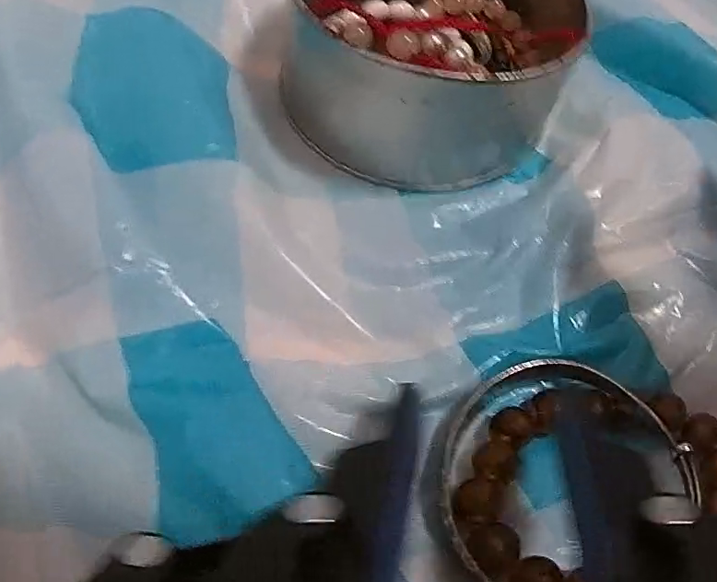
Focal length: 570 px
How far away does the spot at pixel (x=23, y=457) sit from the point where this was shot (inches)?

4.4 in

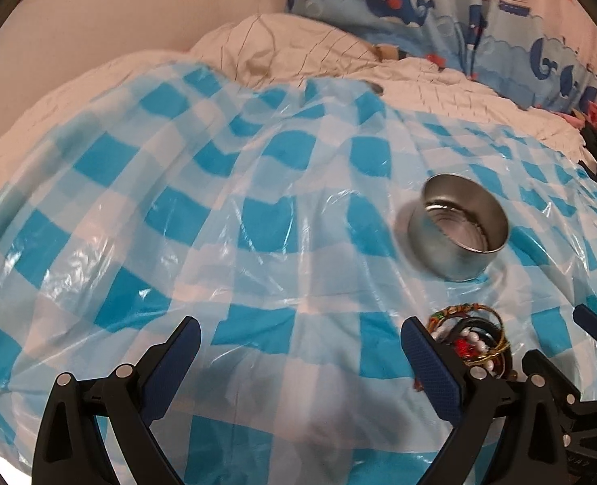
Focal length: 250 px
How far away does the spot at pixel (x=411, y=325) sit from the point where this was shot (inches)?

3.9 in

